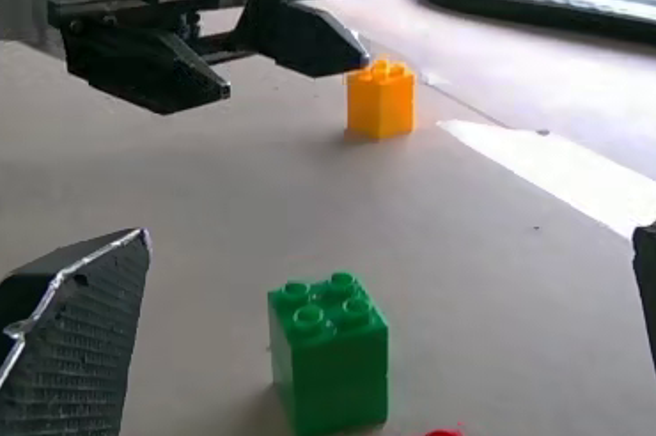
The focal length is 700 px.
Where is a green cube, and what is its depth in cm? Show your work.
Position in the image: (327, 325)
Opposite edges: (317, 284), (345, 429)
Span in the image = sqrt((345 - 317)^2 + (429 - 284)^2) = 148 px
True span ≈ 4.6 cm
Distance = focal length * true span / span in the image = 700 * 4.6 / 148 = 21.8 cm
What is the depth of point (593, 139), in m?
0.414
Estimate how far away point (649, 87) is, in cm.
49.4
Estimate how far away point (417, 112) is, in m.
0.462
